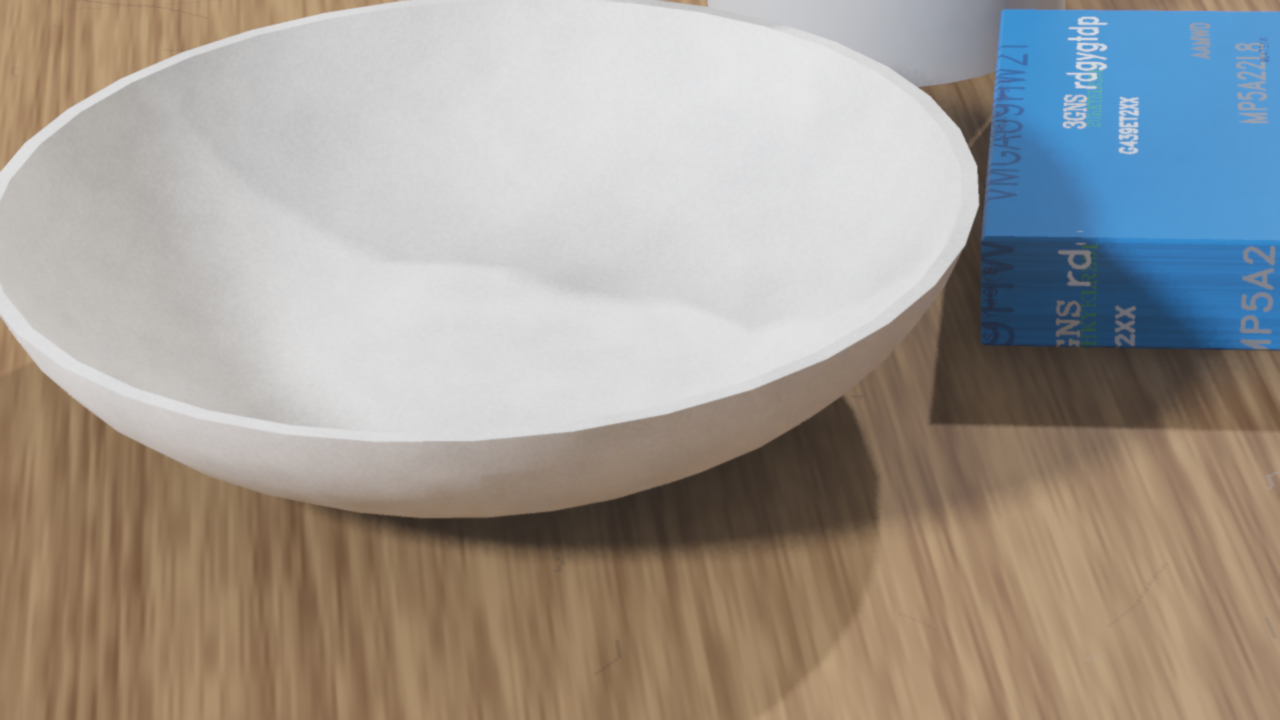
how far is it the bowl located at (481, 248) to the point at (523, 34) about 0.048 m
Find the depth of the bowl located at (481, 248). about 0.774 m
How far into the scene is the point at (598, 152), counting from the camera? about 0.784 m
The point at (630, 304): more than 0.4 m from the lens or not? yes
